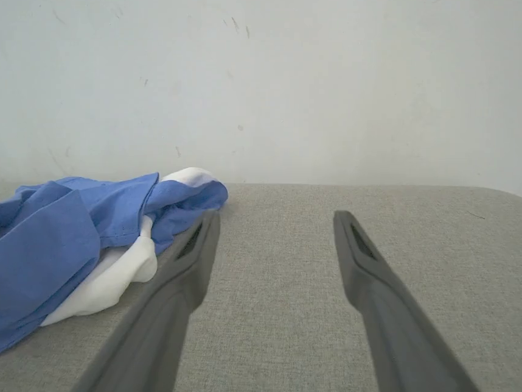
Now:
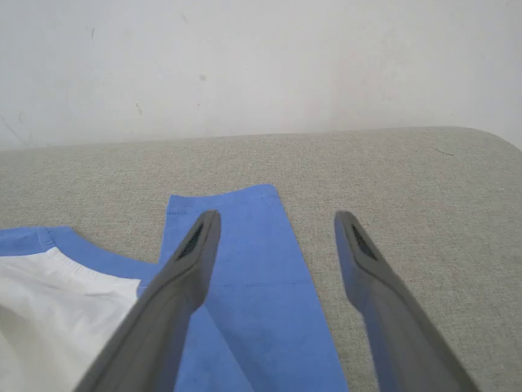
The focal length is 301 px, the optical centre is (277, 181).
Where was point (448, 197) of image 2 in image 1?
[483, 262]
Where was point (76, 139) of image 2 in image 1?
[115, 175]
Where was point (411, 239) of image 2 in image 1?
[449, 305]
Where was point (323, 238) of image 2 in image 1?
hidden
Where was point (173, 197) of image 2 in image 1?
hidden
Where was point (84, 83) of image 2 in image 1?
[130, 126]
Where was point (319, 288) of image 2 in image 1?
[358, 350]
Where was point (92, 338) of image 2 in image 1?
hidden
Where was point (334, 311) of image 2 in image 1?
[374, 376]
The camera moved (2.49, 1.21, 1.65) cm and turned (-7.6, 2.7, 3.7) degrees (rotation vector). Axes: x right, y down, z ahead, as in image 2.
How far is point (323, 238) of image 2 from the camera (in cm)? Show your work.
In image 1: hidden, so can't triangulate
Estimated depth ≈ 25.1 cm
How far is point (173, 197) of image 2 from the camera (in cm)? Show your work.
In image 1: hidden, so can't triangulate
Estimated depth ≈ 29.4 cm
